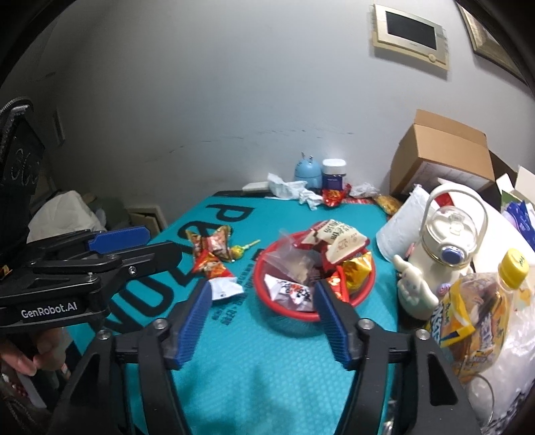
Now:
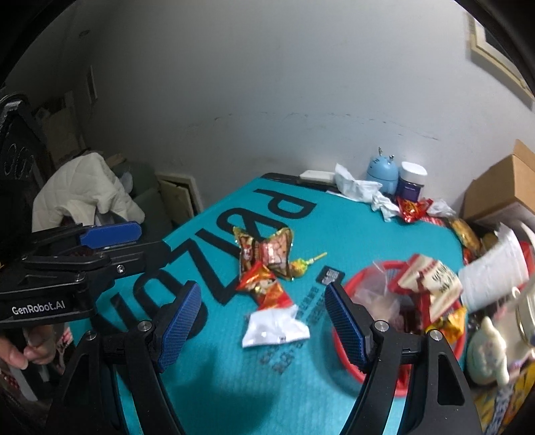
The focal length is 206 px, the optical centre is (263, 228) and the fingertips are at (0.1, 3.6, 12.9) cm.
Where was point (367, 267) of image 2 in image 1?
[280, 238]
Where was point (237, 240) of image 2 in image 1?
[190, 239]
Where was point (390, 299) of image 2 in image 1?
[299, 255]
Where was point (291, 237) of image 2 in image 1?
[228, 231]
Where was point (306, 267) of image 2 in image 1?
[242, 251]
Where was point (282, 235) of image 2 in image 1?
[221, 230]
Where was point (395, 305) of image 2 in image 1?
[305, 260]
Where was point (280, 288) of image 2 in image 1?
[223, 267]
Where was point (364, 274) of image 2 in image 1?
[277, 243]
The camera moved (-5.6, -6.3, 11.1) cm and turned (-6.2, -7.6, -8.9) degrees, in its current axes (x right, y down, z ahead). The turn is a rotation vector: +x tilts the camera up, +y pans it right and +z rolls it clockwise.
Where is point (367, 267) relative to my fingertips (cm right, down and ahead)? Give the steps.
In image 1: (280, 238)
Lens distortion: too large to triangulate
Estimated depth ≈ 22.6 cm
Right of the camera ≈ 12.8 cm
Down from the camera ≈ 4.8 cm
From the fingertips = (right, down, depth) - fingertips = (12.8, 4.8, 22.6) - (0.1, 3.6, 12.9) = (12.7, 1.2, 9.7) cm
Is that point where the fingertips would close? no
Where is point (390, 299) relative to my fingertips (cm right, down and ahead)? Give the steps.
In image 1: (299, 255)
Lens distortion: too large to triangulate
Estimated depth ≈ 19.2 cm
Right of the camera ≈ 14.4 cm
Down from the camera ≈ 8.0 cm
From the fingertips = (right, down, depth) - fingertips = (14.4, 8.0, 19.2) - (0.1, 3.6, 12.9) = (14.3, 4.4, 6.3) cm
Is that point where the fingertips would close? no
